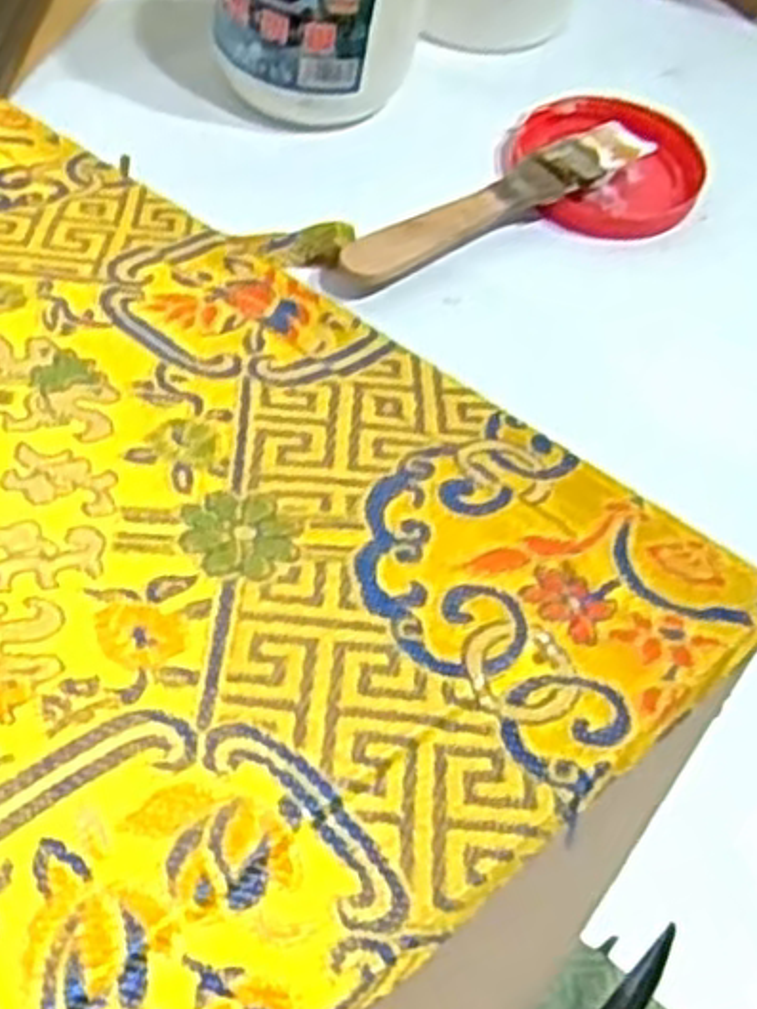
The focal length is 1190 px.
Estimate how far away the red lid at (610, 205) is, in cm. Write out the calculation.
Edge pixels: (498, 165), (707, 165)
Physical span ≈ 7.9 cm
Span in the image = 707 − 498 = 209 px
Distance from the camera = focal length × physical span / span in the image = 1190 × 7.9 / 209 = 45.0 cm
